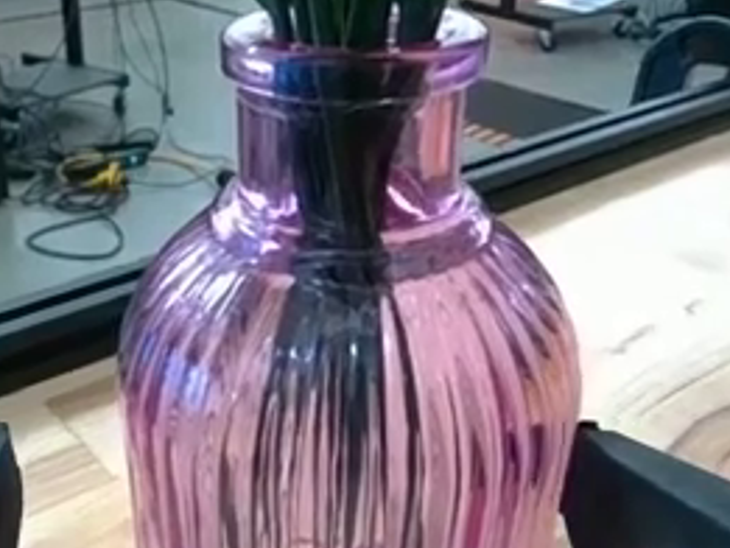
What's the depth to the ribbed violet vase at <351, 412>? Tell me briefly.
Estimated at 10.8 centimeters.

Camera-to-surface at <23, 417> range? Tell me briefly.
Depth: 24.3 centimeters.

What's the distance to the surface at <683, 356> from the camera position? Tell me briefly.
29.4 centimeters from the camera.

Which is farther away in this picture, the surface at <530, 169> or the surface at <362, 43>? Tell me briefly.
The surface at <530, 169> sits farther back.

